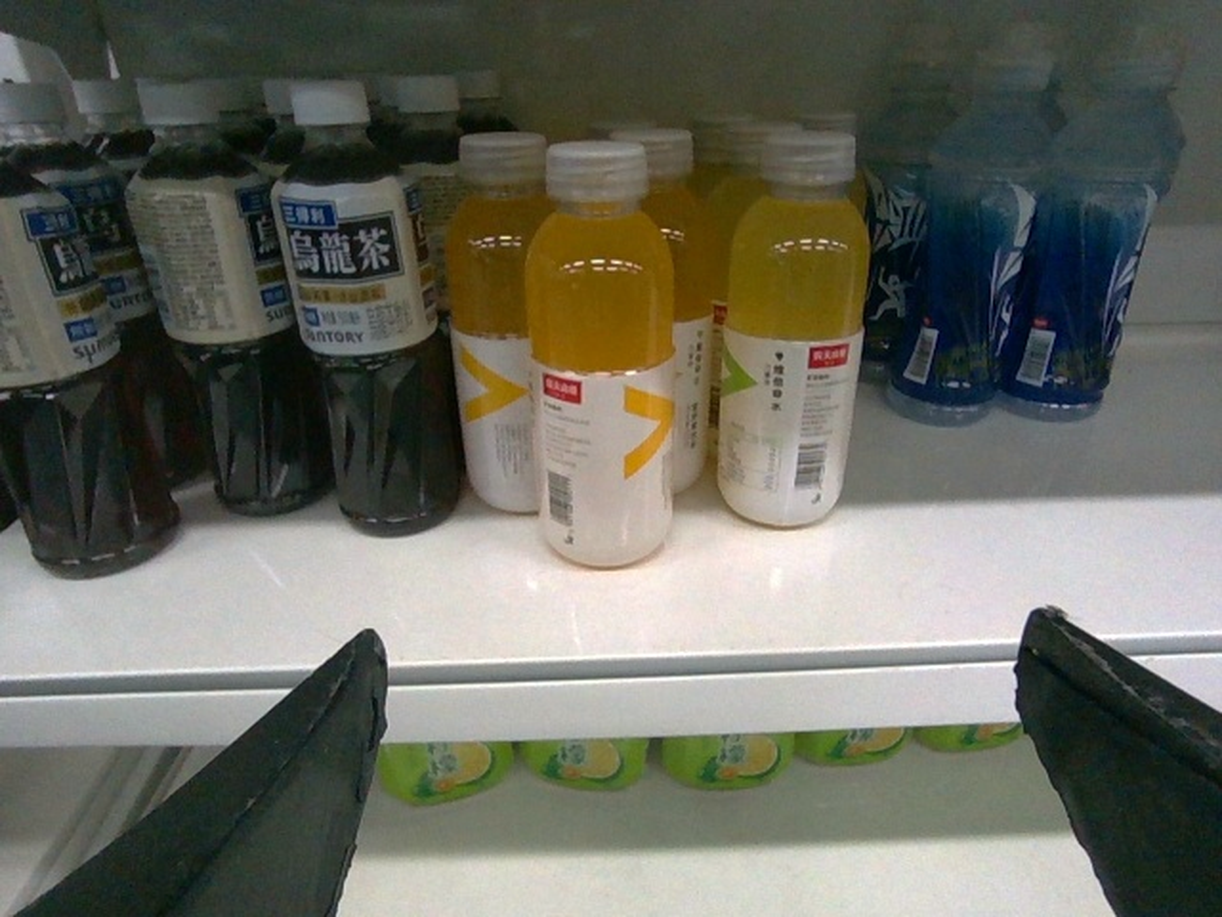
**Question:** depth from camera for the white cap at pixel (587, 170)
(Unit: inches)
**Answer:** 11.2 inches

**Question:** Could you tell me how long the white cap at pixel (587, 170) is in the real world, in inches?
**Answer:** 1.5 inches

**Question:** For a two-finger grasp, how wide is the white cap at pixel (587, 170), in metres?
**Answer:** 0.024 metres

